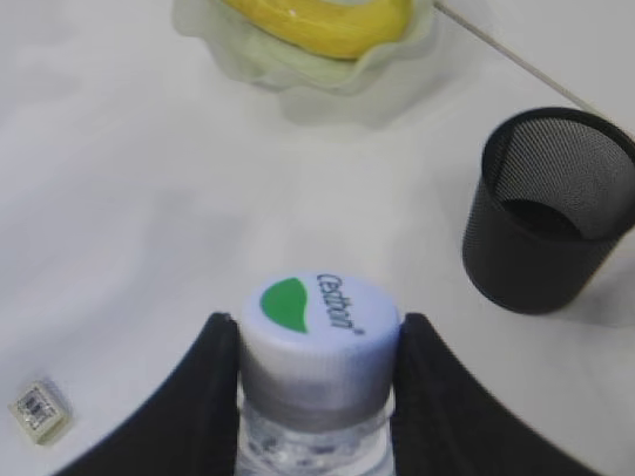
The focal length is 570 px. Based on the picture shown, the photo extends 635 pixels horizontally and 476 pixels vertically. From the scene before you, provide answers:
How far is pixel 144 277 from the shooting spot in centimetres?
40.8

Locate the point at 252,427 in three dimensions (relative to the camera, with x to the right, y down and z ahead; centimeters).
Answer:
(-1.2, 3.5, 11.0)

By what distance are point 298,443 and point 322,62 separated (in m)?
0.413

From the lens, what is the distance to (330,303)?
0.365ft

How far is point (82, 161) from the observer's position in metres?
0.461

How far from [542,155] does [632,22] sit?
21.7cm

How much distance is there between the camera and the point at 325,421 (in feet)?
0.341

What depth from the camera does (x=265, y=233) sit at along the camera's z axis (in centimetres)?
41.3

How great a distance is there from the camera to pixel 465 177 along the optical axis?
415 millimetres

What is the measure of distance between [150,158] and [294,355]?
1.269ft

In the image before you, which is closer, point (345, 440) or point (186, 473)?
point (186, 473)

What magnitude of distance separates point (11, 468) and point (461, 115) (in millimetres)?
387

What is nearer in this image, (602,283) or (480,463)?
(480,463)

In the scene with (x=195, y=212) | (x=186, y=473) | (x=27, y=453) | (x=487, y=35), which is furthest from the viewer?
(x=487, y=35)

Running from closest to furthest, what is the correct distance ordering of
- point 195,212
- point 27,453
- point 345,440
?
point 345,440 → point 27,453 → point 195,212

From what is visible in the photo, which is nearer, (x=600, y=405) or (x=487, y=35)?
(x=600, y=405)

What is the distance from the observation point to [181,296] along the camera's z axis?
0.399 meters

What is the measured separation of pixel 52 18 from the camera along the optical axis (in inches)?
21.46

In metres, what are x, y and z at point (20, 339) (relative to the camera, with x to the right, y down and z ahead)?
(-0.201, 0.068, 0.398)

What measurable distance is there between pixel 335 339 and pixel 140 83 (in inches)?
17.66

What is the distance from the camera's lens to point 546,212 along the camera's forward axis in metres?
0.378

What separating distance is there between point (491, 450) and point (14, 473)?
1.215 feet

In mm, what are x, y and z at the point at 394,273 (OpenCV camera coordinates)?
(52, 24, 388)
